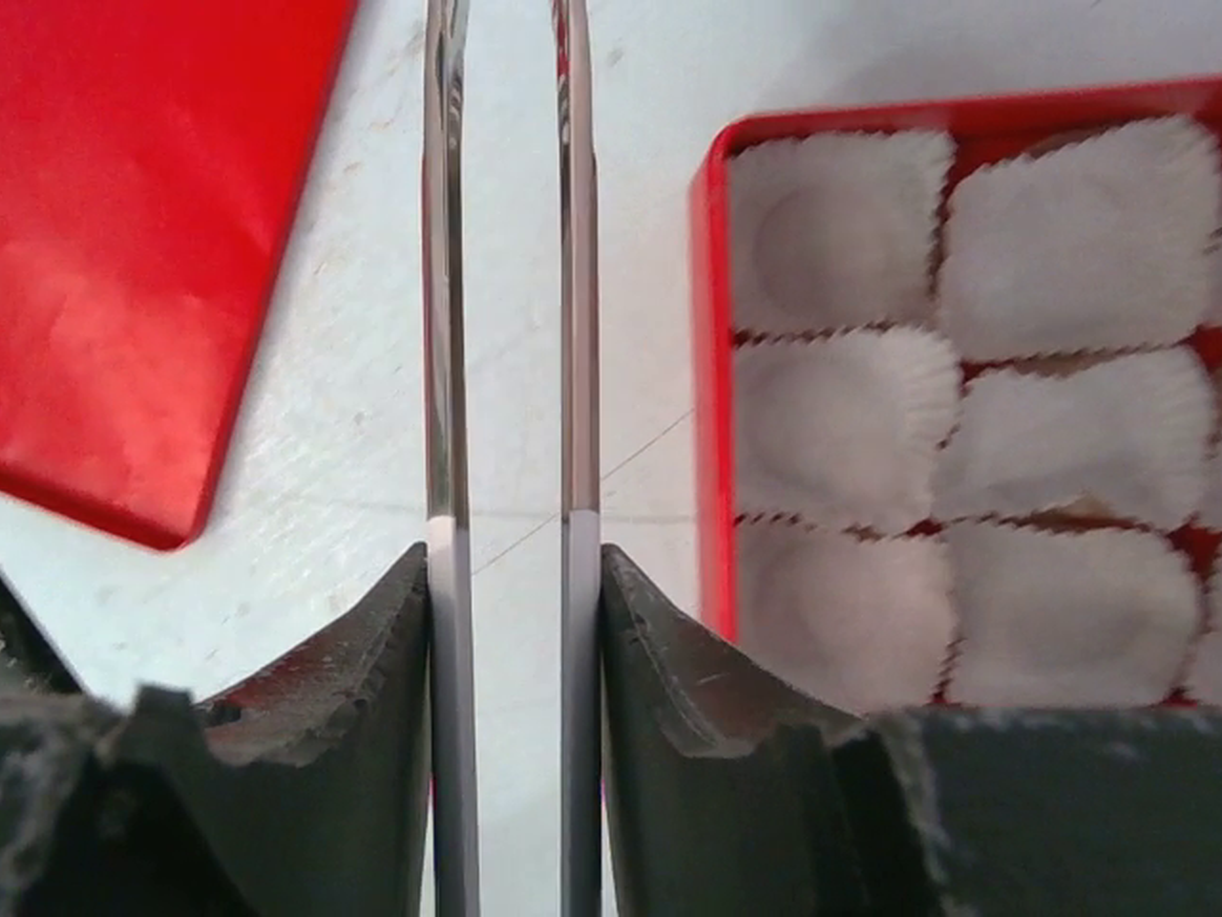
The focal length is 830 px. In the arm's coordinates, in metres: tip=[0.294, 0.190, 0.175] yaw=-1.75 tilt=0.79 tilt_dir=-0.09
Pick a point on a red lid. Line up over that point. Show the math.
Red lid: at (41, 170)
Going straight down, the gripper lands at: (558, 463)
Error right in the picture ~ -0.200 m
Error up in the picture ~ 0.115 m
Picture right, in the arm's axes = (cos(yaw), sin(yaw)) = (cos(-1.75), sin(-1.75)) = (-0.178, -0.984)
Picture up, in the arm's axes = (-sin(yaw), cos(yaw)) = (0.984, -0.178)
Move = error right * picture right + error up * picture up = -0.200 * (-0.178, -0.984) + 0.115 * (0.984, -0.178) = (0.149, 0.176) m
New position = tip + move = (0.294, 0.190) + (0.149, 0.176) = (0.443, 0.366) m
Length of the move = sqrt(0.149**2 + 0.176**2) = 0.231 m
Lined up before the move (within 0.02 m)? 0.231 >= 0.02, so no
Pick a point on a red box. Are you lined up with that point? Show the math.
Red box: at (995, 125)
Going straight down, the gripper lands at: (558, 463)
Error right in the picture ~ 0.142 m
Error up in the picture ~ 0.111 m
Picture right, in the arm's axes = (cos(yaw), sin(yaw)) = (cos(-1.75), sin(-1.75)) = (-0.178, -0.984)
Picture up, in the arm's axes = (-sin(yaw), cos(yaw)) = (0.984, -0.178)
Move = error right * picture right + error up * picture up = 0.142 * (-0.178, -0.984) + 0.111 * (0.984, -0.178) = (0.084, -0.159) m
New position = tip + move = (0.294, 0.190) + (0.084, -0.159) = (0.378, 0.031) m
Length of the move = sqrt(0.084**2 + (-0.159)**2) = 0.180 m
Lined up (within 0.02 m)? 0.180 >= 0.02, so no
